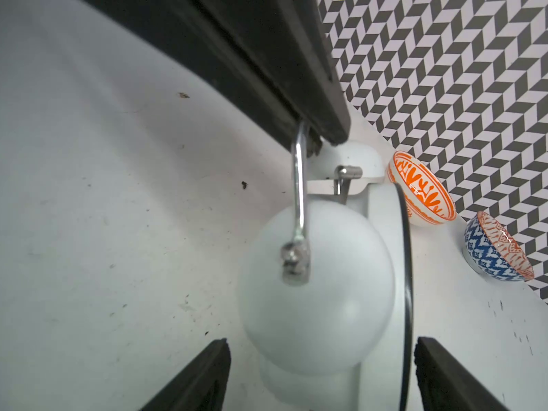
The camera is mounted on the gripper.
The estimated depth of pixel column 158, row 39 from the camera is 50 millimeters.
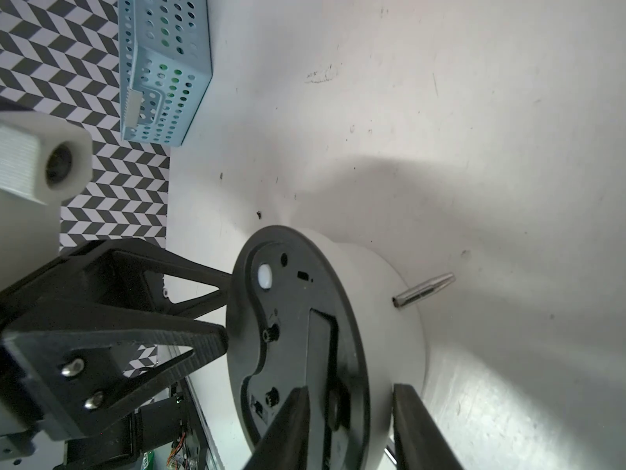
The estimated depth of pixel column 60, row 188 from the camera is 126 millimeters.
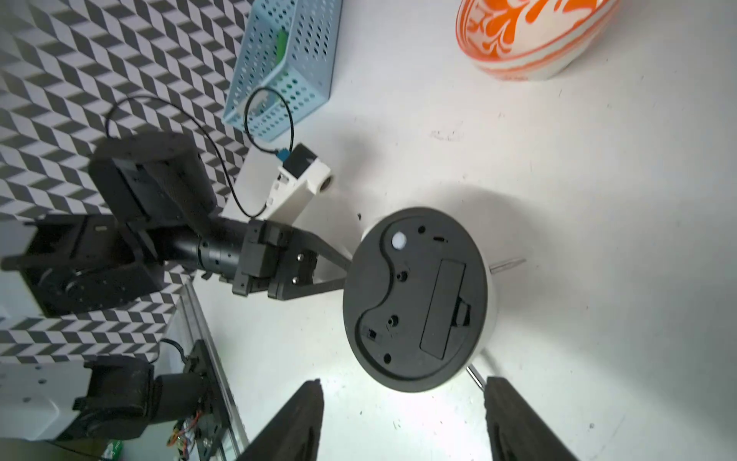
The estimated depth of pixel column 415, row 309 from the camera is 169 millimeters.
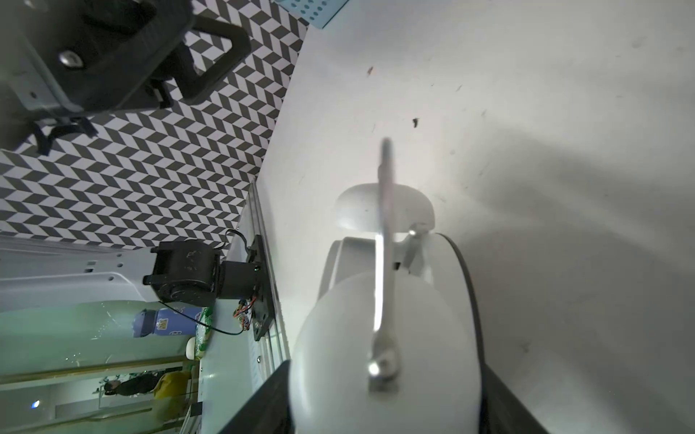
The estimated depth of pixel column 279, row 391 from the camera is 73 millimeters.
